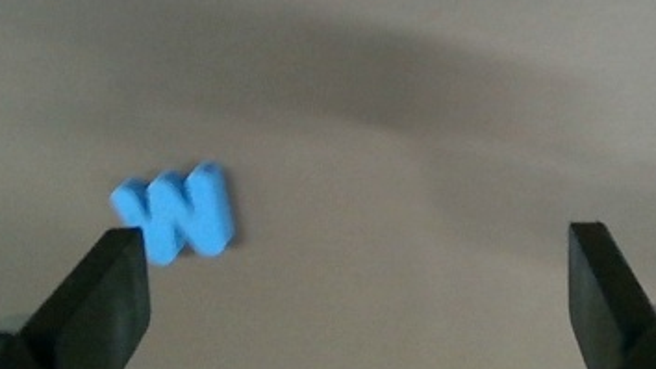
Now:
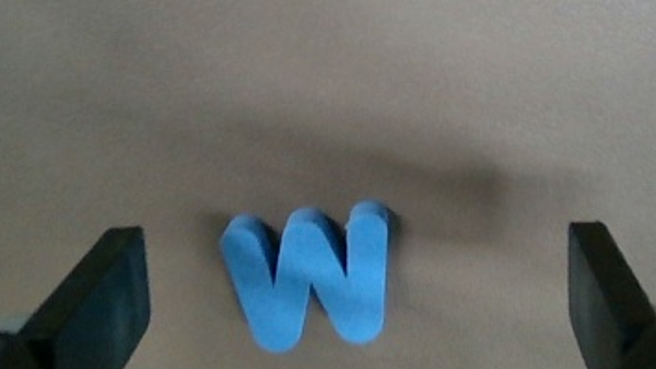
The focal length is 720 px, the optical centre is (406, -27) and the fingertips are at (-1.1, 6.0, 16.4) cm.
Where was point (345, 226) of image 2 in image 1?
[186, 180]
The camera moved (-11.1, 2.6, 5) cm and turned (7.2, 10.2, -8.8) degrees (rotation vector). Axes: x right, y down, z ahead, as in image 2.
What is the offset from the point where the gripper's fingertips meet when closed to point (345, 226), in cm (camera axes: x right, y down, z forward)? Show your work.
Same point in image 1: (186, 180)
Lens distortion: small
Without the rotation = (186, 180) rotated by (-7.2, -10.2, 8.8) degrees = (-19, 251)
Parallax in x = -19 - 345 = -364 px
Pixels from centre = -19 - 406 = -425 px
Depth = (focal length × move right - pixels from centre × move ahead) / parallax = (720 × (-11.1) - (-425) × 5) / (-364) = (-7992 - (-2125)) / (-364) = -5867 / (-364) = 16.1 cm
Right of the camera = (x - centre x) × depth / focal length = (345 - 406) × 16.1 / 720 = -1.4 cm
Down from the camera = (y - centre y) × depth / focal length = (226 - (-27)) × 16.1 / 720 = 5.7 cm
Offset = (right, down, depth) - fingertips = (-1.4, 5.7, 16.1) - (-1.1, 6.0, 16.4) = (-0.3, -0.3, -0.3) cm
Would the fingertips close on that exact spot? yes
